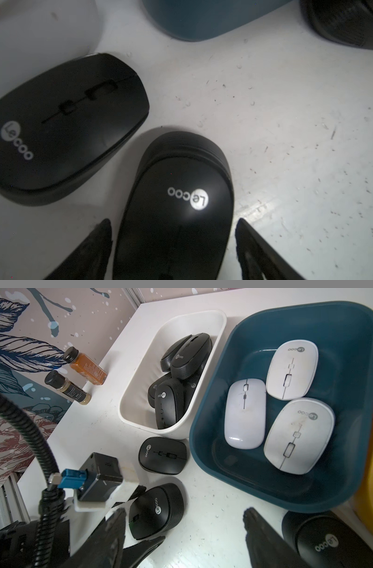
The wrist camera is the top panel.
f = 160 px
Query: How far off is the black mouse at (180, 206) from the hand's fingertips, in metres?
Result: 0.027 metres
